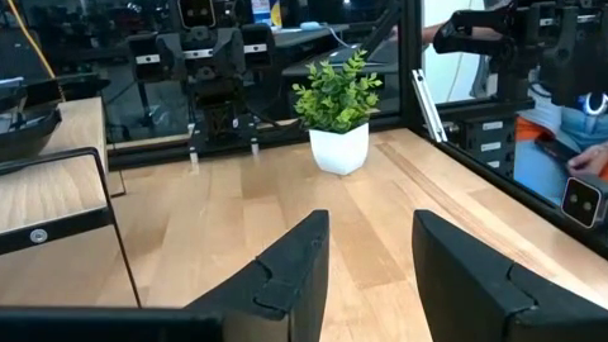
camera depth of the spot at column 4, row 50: 285.5 cm
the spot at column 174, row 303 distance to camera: 38.4 cm
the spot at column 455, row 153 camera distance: 63.6 cm
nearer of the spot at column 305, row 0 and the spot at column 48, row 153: The spot at column 48, row 153
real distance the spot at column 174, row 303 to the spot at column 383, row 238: 21.6 cm
